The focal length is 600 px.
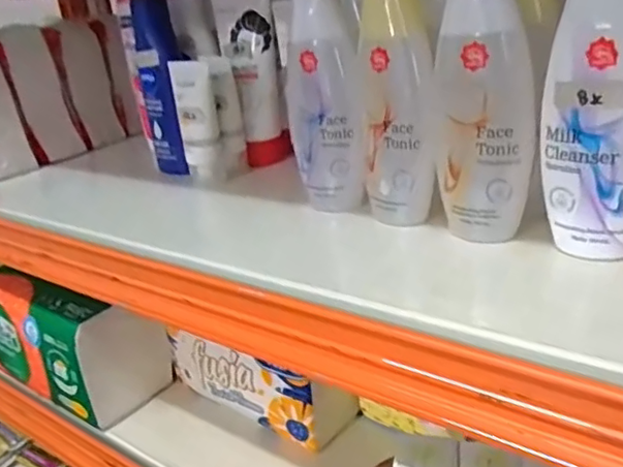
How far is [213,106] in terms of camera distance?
457mm

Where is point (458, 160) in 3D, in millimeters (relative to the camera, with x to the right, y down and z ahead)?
(76, -38, 312)

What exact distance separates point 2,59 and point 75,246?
0.278 meters

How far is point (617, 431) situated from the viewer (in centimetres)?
21.1

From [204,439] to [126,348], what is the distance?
0.344ft

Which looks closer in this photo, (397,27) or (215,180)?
(397,27)

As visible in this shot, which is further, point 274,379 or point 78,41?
point 78,41

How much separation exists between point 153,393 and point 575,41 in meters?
0.464

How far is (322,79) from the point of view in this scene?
361 millimetres

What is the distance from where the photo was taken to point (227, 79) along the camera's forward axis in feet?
1.525

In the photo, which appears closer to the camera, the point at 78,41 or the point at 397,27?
the point at 397,27

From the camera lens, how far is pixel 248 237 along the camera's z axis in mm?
460

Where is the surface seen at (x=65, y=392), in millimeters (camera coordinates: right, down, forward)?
(-217, 140, 520)

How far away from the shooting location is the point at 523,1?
294 mm

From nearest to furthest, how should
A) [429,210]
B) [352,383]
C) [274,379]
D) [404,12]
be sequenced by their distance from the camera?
[352,383] → [404,12] → [429,210] → [274,379]

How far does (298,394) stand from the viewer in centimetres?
44.6

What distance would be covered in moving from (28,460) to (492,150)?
77.1 cm

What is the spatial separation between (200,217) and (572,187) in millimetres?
288

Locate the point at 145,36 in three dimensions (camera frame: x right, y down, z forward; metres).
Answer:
(-0.135, -0.160, 0.481)

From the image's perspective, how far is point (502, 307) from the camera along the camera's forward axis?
323 millimetres

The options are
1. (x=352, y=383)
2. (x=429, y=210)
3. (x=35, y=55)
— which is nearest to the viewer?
(x=352, y=383)

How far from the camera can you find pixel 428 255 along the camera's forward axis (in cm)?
35.3

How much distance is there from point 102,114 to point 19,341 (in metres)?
0.269
